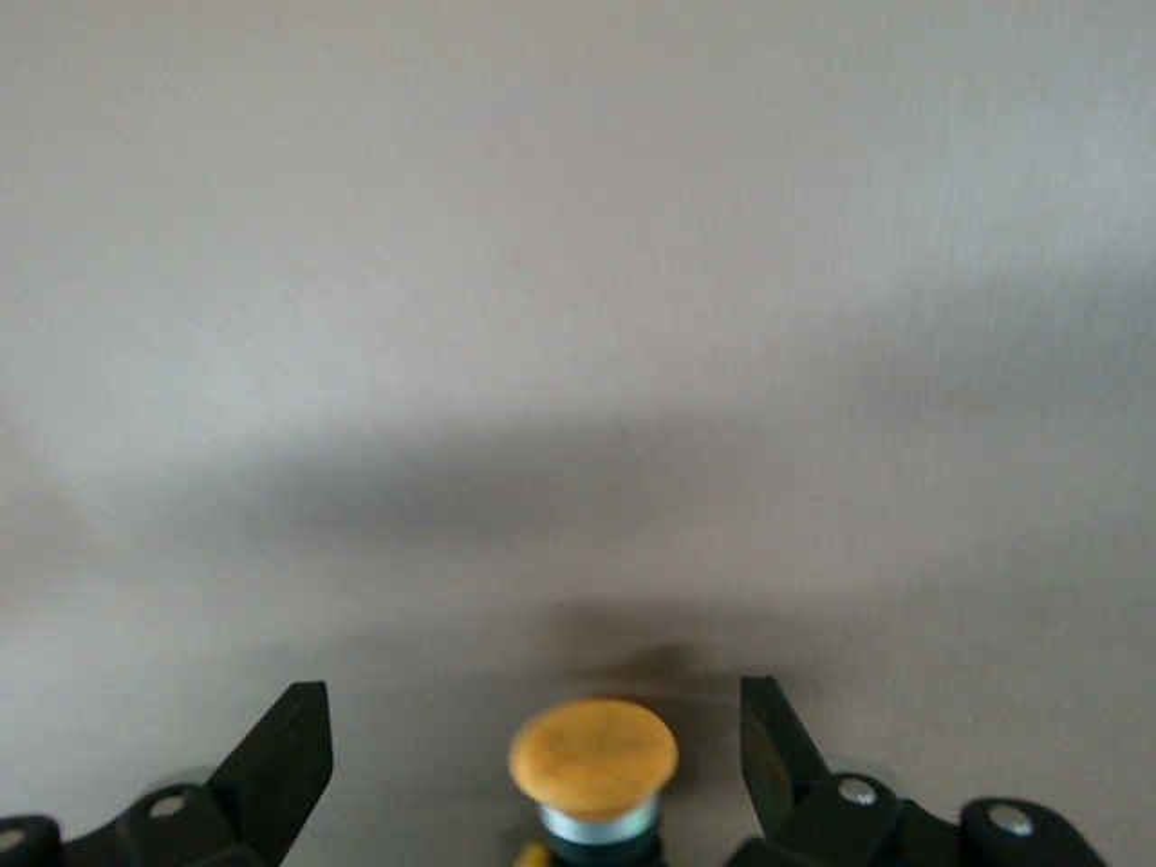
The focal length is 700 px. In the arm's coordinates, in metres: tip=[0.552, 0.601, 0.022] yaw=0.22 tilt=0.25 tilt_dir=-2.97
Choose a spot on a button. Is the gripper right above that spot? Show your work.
Button: pixel (593, 759)
Spot straight below the gripper: (563, 650)
Offset right in the picture ≈ 0.012 m
Offset up in the picture ≈ -0.019 m
Picture right, in the arm's axes = (cos(yaw), sin(yaw)) = (cos(0.22), sin(0.22)) = (0.976, 0.218)
Picture up, in the arm's axes = (-sin(yaw), cos(yaw)) = (-0.218, 0.976)
Move = offset right × picture right + offset up × picture up = 0.012 × (0.976, 0.218) + (-0.019) × (-0.218, 0.976) = (0.016, -0.016) m
Target = tip + move = (0.552, 0.601) + (0.016, -0.016) = (0.568, 0.585) m
Length of the move = √(0.016² + (-0.016)²) = 0.023 m
Lined up (within 0.02 m)? 0.023 ≥ 0.02, so no
